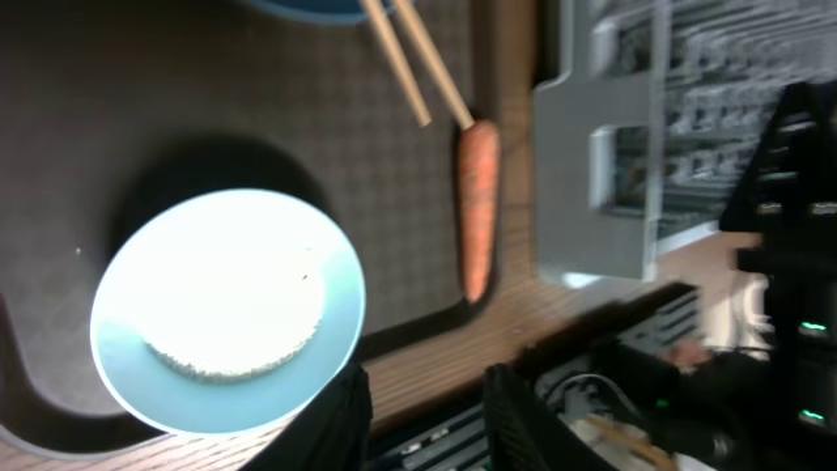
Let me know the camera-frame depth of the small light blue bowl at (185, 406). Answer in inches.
About 8.0 inches from the camera.
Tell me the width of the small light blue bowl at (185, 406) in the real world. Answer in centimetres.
About 11.8 centimetres.
